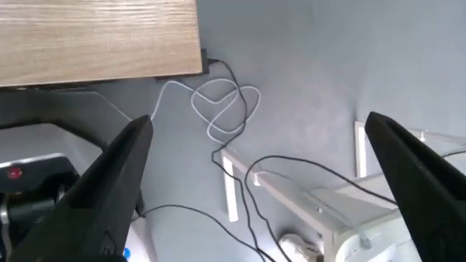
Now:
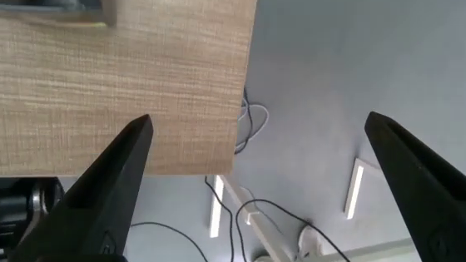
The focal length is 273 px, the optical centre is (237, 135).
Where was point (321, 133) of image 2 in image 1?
[314, 101]
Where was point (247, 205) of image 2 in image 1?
[253, 167]
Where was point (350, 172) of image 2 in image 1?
[353, 136]
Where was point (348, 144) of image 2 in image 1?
[343, 107]
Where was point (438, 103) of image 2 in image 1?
[422, 52]
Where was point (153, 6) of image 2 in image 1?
out of view
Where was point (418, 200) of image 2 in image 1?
on the gripper
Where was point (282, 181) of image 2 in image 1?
[288, 155]
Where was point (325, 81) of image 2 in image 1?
[306, 52]
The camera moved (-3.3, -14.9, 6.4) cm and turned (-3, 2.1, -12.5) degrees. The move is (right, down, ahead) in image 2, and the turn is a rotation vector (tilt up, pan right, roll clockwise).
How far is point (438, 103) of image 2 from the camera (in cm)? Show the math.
Match in image 1: (422, 52)
Lens distortion: small
With the camera's turn undone = (422, 52) rotated by (3, -2.1, 12.5) degrees = (425, 79)
Disparity in y = 79 − 103 = -24 px
Pixels from centre = 79 − 135 = -56 px
Depth = (focal length × move down − pixels from centre × move ahead) / disparity = (273 × (-14.9) − (-56) × 6.4) / (-24) = (-4067.7 − (-358.4)) / (-24) = -3709.3 / (-24) = 154.6 cm
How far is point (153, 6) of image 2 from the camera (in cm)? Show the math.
Match in image 1: out of view, so can't triangulate
Estimated depth ≈ 22.0 cm
